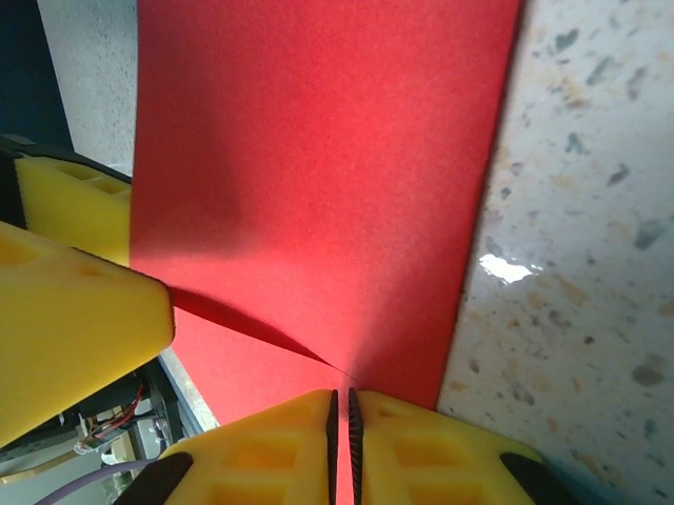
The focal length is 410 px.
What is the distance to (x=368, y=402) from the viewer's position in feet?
0.264

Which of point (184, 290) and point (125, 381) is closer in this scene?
point (184, 290)

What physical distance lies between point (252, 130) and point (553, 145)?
63 millimetres

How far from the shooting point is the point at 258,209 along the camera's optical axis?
9.7 cm

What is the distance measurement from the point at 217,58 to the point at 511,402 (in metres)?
0.094

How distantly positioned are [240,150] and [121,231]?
4.7 cm

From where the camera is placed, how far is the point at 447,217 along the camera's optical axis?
0.211 feet

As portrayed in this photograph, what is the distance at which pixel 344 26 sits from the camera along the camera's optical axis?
0.068 m

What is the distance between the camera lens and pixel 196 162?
0.107 metres

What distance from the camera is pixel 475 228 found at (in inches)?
2.46

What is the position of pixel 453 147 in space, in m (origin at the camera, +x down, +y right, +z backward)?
(-0.016, 0.017, -0.060)

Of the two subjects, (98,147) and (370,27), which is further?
(98,147)

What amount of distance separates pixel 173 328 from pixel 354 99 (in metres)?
0.060

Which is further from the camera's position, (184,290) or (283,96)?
(184,290)

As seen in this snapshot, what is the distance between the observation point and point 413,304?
0.074 metres

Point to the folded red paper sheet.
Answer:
[316, 157]

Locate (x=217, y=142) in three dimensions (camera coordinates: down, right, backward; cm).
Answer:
(-2.8, -3.0, -10.1)

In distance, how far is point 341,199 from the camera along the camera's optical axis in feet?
0.258
